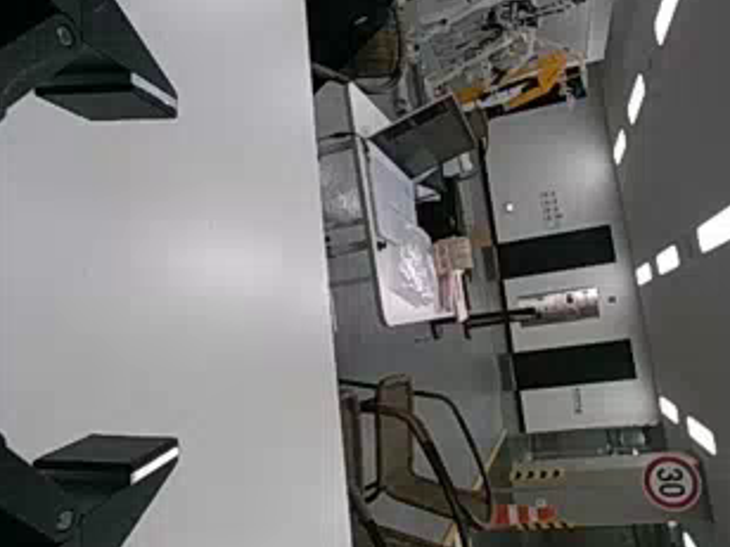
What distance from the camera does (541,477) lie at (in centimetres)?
735.8

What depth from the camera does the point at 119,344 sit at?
0.35 metres

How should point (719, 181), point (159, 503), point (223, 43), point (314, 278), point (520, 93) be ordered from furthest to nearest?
point (520, 93) > point (719, 181) > point (314, 278) > point (223, 43) > point (159, 503)

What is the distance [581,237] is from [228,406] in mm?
8520

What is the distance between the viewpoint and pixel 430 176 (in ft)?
5.23

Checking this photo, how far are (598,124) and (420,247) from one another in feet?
25.00

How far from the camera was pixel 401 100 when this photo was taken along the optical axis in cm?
453.1

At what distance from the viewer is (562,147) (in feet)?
26.24

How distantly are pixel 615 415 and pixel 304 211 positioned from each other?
923.7cm

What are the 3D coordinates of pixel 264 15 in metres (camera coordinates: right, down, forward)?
(-0.116, -0.302, 0.611)

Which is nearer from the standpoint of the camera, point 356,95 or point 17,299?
point 17,299

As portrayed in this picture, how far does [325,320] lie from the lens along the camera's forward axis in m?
0.63

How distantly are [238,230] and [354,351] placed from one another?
257.9 centimetres

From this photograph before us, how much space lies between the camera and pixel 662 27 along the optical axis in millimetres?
4975

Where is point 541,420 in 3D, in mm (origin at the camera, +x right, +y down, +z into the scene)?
(3092, 2572, 8732)

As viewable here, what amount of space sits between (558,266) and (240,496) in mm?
8482

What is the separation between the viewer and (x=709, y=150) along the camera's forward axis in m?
4.33

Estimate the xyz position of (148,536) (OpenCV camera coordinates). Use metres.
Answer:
(-0.139, 0.170, 0.344)

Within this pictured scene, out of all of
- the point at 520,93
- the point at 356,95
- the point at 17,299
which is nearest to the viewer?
the point at 17,299

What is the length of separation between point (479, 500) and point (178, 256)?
1.83m

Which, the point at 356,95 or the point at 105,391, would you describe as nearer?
the point at 105,391

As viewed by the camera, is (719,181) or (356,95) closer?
(356,95)

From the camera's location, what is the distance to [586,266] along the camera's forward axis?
26.685 ft
